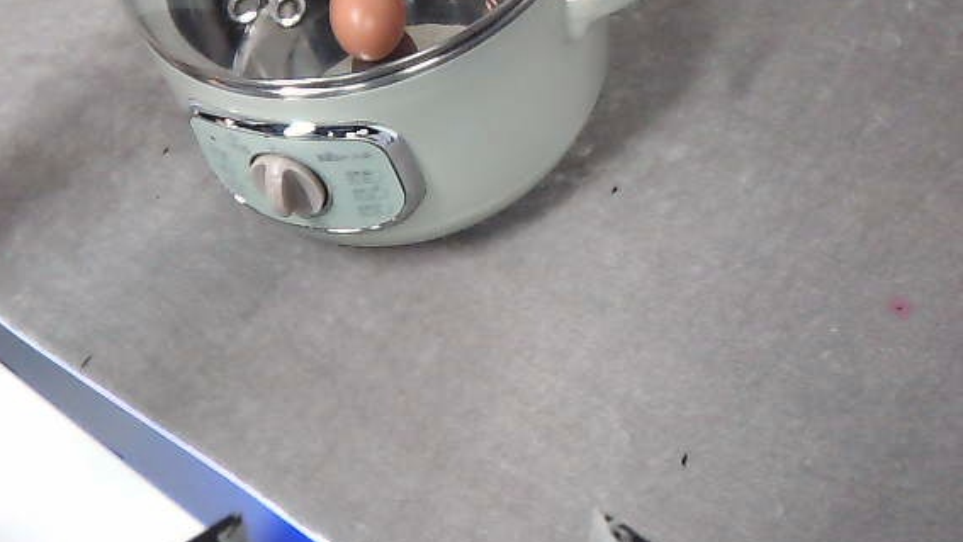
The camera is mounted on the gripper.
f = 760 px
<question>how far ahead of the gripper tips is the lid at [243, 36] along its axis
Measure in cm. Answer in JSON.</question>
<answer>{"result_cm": 38.1}</answer>
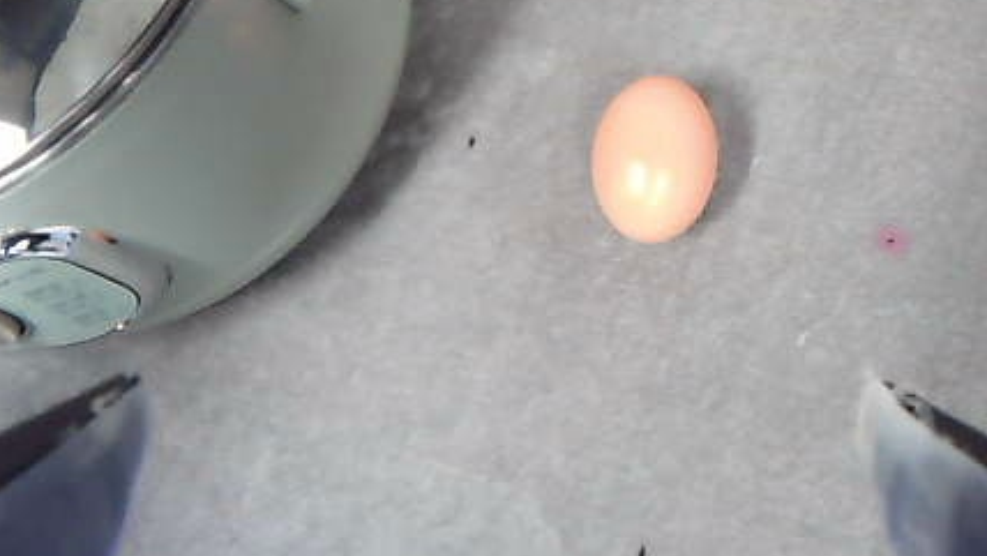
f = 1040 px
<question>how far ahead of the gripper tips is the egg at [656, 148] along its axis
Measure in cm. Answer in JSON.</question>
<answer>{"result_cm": 21.1}</answer>
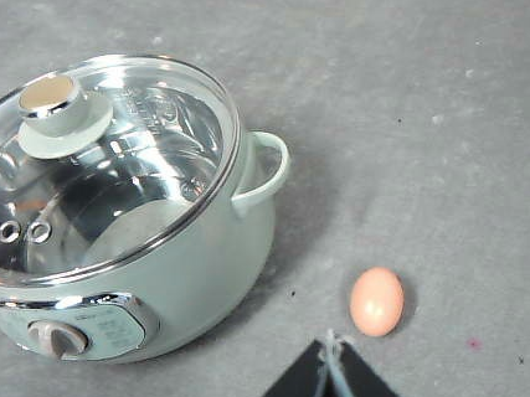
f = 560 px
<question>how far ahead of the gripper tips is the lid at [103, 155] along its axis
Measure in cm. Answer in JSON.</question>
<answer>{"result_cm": 38.2}</answer>
